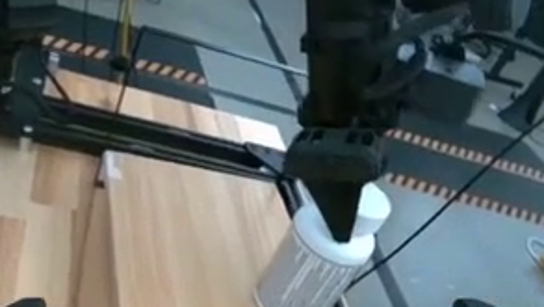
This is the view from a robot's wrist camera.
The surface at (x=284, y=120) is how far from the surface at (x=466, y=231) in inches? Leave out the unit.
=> 38.9
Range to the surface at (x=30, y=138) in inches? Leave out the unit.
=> 24.9
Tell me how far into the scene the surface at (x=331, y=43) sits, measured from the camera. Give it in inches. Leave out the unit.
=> 15.6
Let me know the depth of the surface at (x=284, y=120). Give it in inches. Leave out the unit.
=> 119.4
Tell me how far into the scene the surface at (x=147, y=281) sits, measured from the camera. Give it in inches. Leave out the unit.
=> 18.9
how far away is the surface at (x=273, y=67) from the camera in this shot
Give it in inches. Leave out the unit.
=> 137.6
